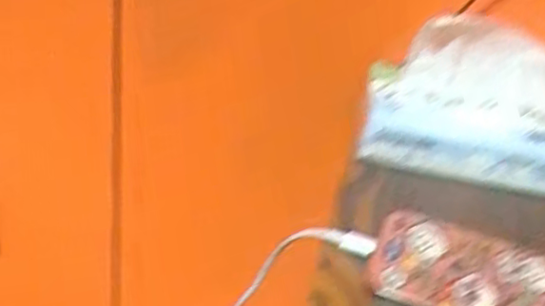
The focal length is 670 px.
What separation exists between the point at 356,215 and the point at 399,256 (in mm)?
73

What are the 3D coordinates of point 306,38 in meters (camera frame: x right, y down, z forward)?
(0.021, -0.072, 0.419)

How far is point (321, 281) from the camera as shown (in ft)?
1.152

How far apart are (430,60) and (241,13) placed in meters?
0.144

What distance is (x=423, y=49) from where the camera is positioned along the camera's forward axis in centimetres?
43.8

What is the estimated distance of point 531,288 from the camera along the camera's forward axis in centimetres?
35.4

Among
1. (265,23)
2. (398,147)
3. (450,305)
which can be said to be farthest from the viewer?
(398,147)

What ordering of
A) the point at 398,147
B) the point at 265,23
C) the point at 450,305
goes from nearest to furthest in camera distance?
the point at 450,305 < the point at 265,23 < the point at 398,147

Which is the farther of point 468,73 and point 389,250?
point 468,73

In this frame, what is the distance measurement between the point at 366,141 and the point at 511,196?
0.107 meters

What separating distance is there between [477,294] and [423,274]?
0.096 ft

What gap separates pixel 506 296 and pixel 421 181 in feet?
0.364

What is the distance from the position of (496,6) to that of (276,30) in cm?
15.8

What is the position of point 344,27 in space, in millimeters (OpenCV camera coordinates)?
(46, -80, 423)

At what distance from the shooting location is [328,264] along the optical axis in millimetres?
361

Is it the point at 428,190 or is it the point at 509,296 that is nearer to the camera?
the point at 509,296

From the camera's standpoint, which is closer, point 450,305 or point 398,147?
point 450,305

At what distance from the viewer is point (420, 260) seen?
1.180 ft

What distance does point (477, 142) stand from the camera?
16.58 inches

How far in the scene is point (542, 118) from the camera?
436mm

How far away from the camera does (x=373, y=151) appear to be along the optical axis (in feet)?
1.418

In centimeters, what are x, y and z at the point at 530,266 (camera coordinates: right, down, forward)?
(14.2, 6.3, 36.7)

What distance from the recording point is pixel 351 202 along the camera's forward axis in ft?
1.409
